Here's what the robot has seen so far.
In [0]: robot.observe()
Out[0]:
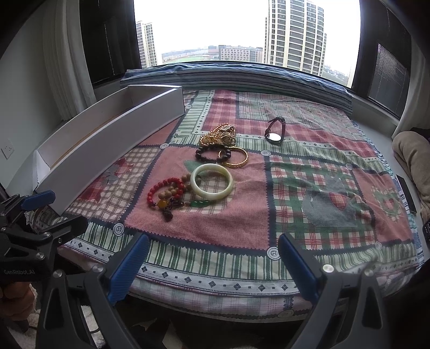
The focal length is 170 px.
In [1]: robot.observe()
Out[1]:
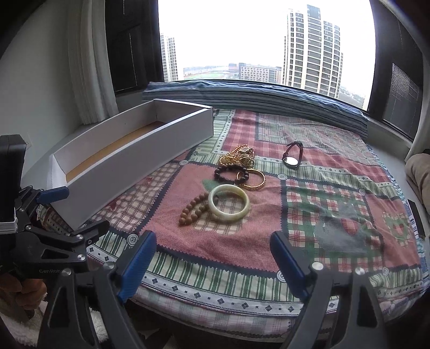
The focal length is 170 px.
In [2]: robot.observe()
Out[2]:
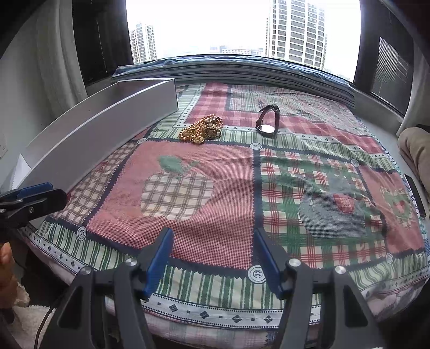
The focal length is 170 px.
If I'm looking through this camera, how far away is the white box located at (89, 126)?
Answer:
0.239 m.
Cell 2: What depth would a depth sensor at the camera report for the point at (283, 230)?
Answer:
0.193 m.
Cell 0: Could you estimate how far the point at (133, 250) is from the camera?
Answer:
0.087 m.
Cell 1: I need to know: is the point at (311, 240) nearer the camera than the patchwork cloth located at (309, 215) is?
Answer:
Yes.
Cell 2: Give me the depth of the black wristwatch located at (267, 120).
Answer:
0.377 m.
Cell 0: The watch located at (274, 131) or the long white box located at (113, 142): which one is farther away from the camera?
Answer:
The watch.
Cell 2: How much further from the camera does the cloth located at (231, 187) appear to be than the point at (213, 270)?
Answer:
0.074 m.
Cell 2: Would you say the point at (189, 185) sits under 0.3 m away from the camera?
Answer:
Yes.
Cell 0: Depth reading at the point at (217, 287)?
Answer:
0.188 m.
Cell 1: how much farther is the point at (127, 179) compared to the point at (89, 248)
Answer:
0.124 m.
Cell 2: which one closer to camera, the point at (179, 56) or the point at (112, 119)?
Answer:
The point at (112, 119).
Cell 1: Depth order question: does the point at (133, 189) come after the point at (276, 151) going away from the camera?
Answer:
No.
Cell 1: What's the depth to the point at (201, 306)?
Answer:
0.179 m.
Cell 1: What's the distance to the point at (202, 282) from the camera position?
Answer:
0.206 m.
